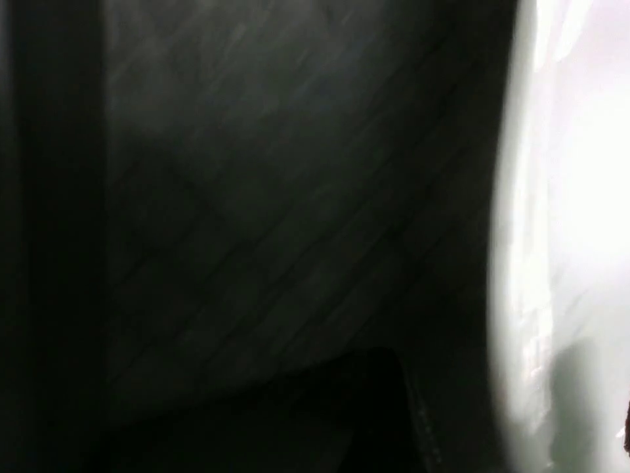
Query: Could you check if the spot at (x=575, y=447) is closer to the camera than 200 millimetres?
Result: yes
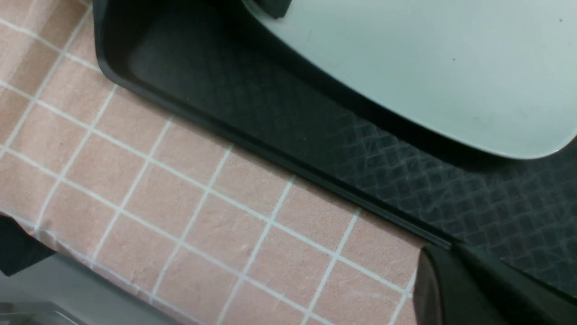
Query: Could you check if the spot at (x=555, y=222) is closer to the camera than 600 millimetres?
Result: yes
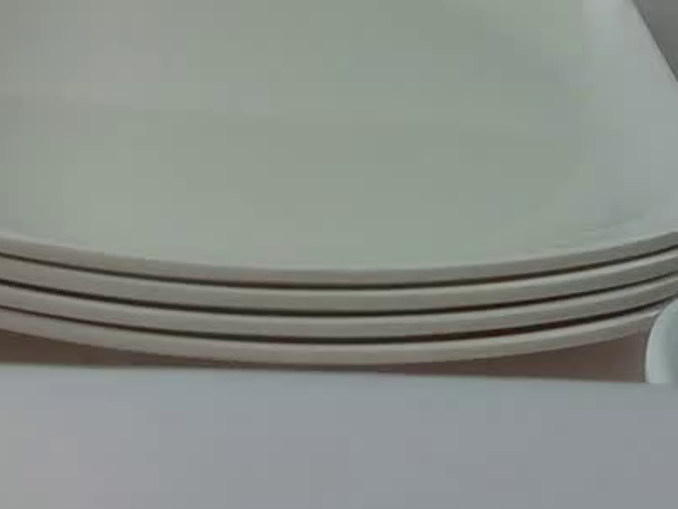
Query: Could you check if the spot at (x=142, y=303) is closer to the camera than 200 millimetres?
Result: no
